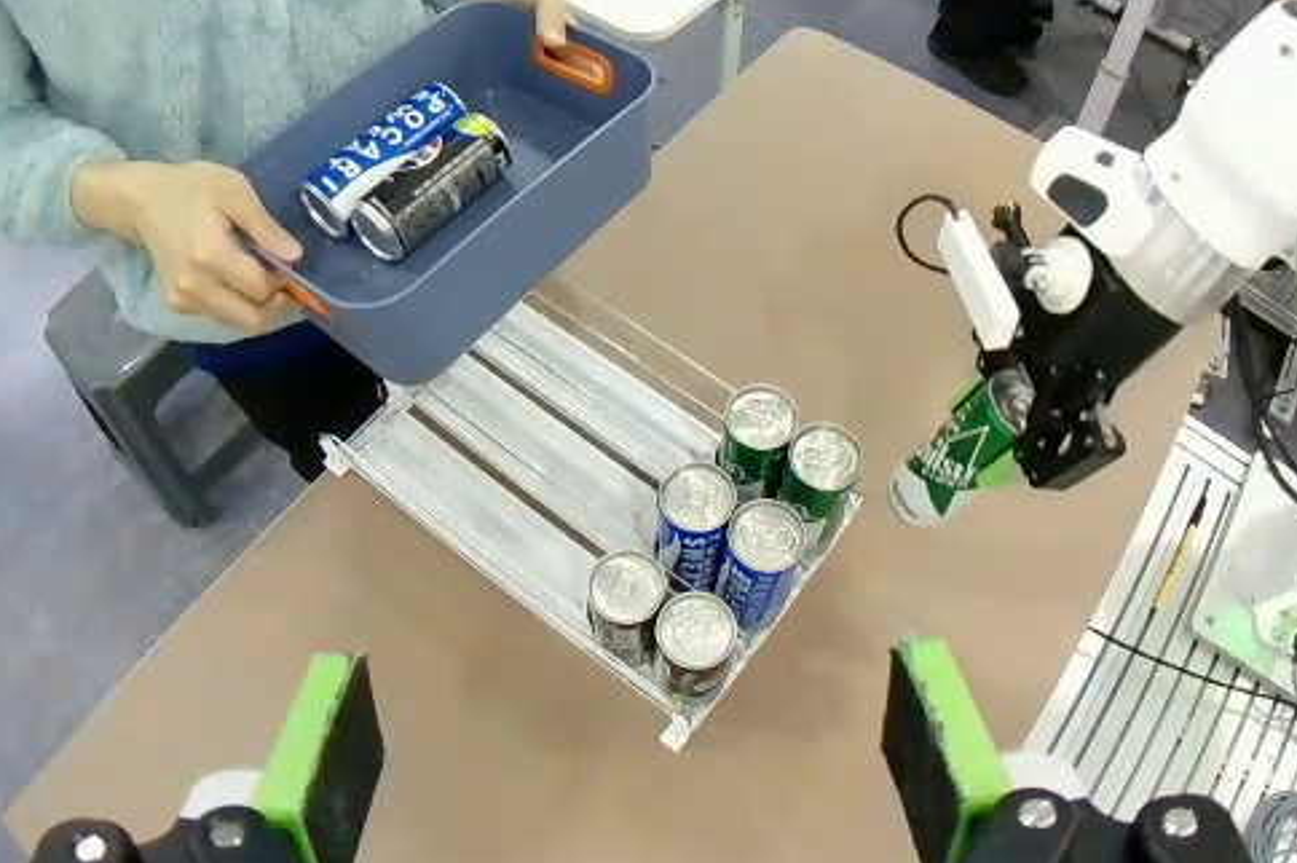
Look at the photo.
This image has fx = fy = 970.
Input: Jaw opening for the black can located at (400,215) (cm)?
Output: 4.9 centimetres
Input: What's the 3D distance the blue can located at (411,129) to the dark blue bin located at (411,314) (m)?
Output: About 0.168 metres apart.
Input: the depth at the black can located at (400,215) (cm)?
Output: Its depth is about 62.6 centimetres.
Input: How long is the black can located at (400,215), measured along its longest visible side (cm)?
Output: around 12.6 centimetres
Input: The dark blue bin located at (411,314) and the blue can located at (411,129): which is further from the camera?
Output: It's the blue can.
